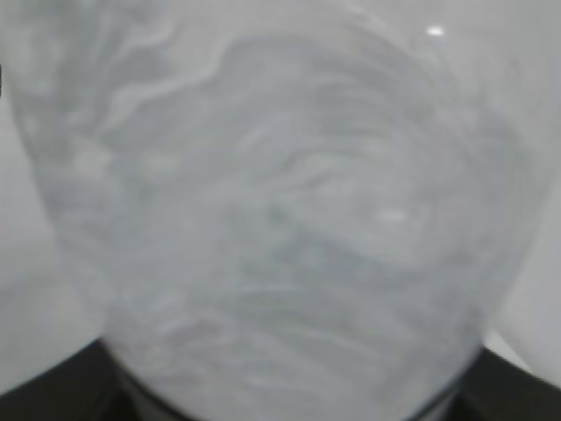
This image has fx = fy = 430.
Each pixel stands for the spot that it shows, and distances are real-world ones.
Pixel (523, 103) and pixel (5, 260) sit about 42.0cm from each other.
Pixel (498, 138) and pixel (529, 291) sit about 16.3cm from each other.
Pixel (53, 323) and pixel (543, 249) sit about 41.1cm from each other.
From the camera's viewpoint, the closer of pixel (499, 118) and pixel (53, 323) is pixel (53, 323).
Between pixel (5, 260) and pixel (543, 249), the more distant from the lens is pixel (543, 249).
